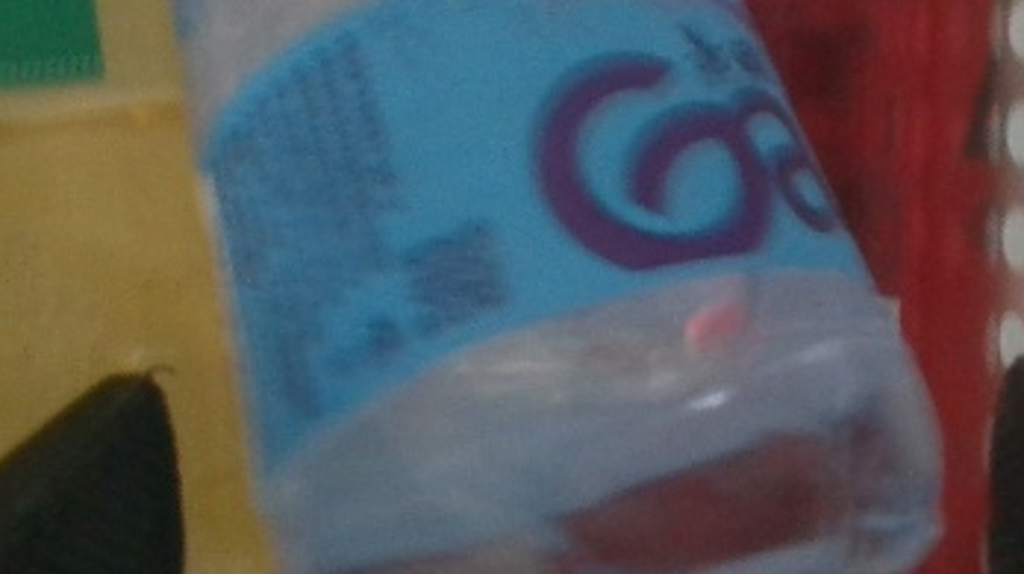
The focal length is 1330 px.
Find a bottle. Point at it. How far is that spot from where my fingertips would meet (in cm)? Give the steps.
Where the fingertips would meet: pixel (585, 476), depth ≈ 11.9 cm
Bottle: pixel (592, 434), depth ≈ 11.6 cm
Ahead = object depth − fingertip depth = 11.6 − 11.9 = -0.3 cm
Right of the fingertips ≈ 0.1 cm
Down from the fingertips ≈ -0.5 cm
Straight-line distance = √(ahead² + right² + down²) = √((-0.3)² + 0.1² + (-0.5)²) = 0.6 cm
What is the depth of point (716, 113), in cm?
13.2
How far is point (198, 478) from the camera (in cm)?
17.3
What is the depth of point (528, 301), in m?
0.119
